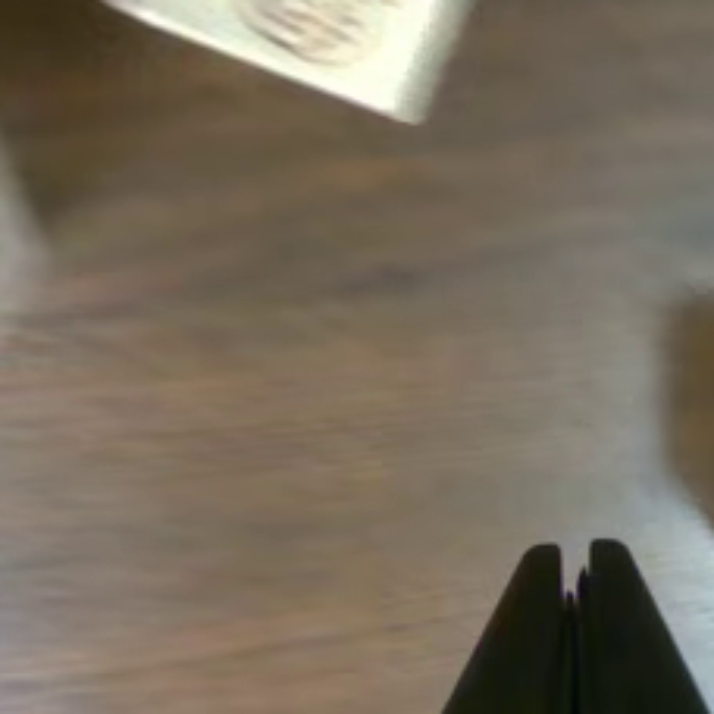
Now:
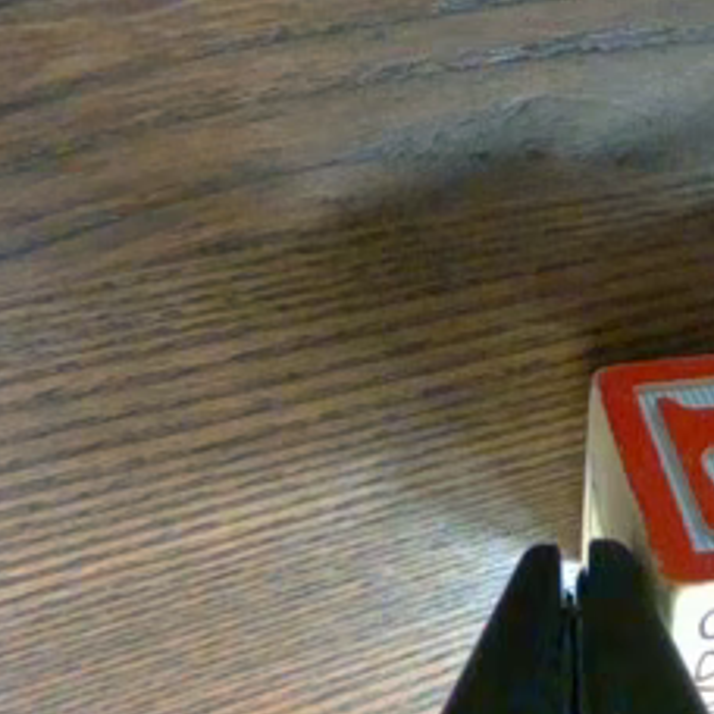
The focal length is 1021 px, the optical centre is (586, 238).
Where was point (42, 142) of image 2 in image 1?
[491, 204]
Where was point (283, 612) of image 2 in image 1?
[564, 505]
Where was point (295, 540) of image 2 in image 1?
[580, 459]
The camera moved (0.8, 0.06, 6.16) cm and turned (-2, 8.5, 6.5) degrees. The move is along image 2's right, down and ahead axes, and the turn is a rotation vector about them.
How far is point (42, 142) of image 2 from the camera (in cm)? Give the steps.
Same point in image 1: (491, 204)
Lens distortion: small
Corrected for the turn = (491, 204) rotated by (2, -8.5, -6.5) degrees = (330, 187)
Shift in x = 330 - 42 = 288 px
Pixels from centre = 330 - 586 = -256 px
Depth = (focal length · move right - pixels from centre · move ahead) / shift = (1021 · 0.8 - (-256) · 6.16) / 288 = (816.8 - (-1576.96)) / 288 = 2393.76 / 288 = 8.3 cm
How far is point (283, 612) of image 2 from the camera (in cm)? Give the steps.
Same point in image 1: (564, 505)
Lens distortion: small
Corrected for the turn = (564, 505) rotated by (2, -8.5, -6.5) degrees = (441, 480)
Shift in x = 441 - 283 = 158 px
Pixels from centre = 441 - 586 = -145 px
Depth = (focal length · move right - pixels from centre · move ahead) / shift = (1021 · 0.8 - (-145) · 6.16) / 158 = (816.8 - (-893.2)) / 158 = 1710 / 158 = 10.8 cm
